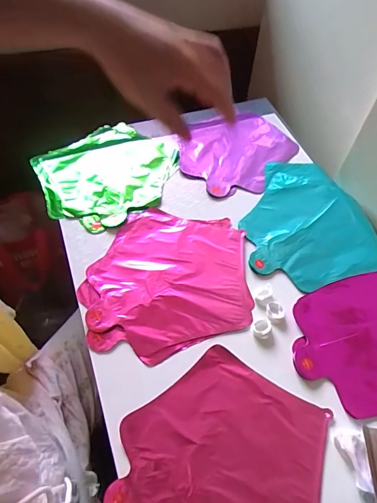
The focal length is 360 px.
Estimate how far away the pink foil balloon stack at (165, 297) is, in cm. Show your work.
Edge pixels: (76, 295), (251, 295)
Real size ≈ 26.2 cm
Size in the image = 251 - 76 = 175 px
Distance = focal length × real size / size in the image = 360 × 26.2 / 175 = 53.9 cm
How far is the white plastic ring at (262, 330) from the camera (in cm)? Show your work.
Edge pixels: (251, 329), (272, 329)
Real size ≈ 2.9 cm
Size in the image = 272 - 251 = 21 px
Distance = focal length × real size / size in the image = 360 × 2.9 / 21 = 49.7 cm
